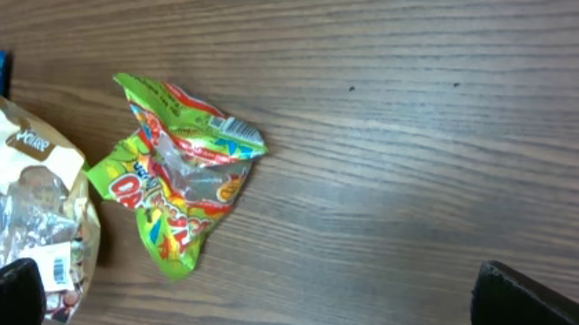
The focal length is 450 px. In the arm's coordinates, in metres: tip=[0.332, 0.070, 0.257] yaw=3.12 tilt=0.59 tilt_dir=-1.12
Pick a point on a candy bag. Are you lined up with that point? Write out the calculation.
Candy bag: pixel (40, 225)
Where the gripper would land: (356, 194)
Offset right in the picture ≈ -0.267 m
Offset up in the picture ≈ -0.031 m
Picture right, in the arm's axes = (cos(yaw), sin(yaw)) = (cos(3.12), sin(3.12)) = (-1.000, 0.022)
Picture up, in the arm's axes = (-sin(yaw), cos(yaw)) = (-0.022, -1.000)
Move = offset right · picture right + offset up · picture up = -0.267 · (-1.000, 0.022) + (-0.031) · (-0.022, -1.000) = (0.268, 0.025) m
Target = tip + move = (0.332, 0.070) + (0.268, 0.025) = (0.600, 0.095) m
Length of the move = √(0.268² + 0.025²) = 0.269 m
Lined up (within 0.02 m)? 0.269 ≥ 0.02, so no
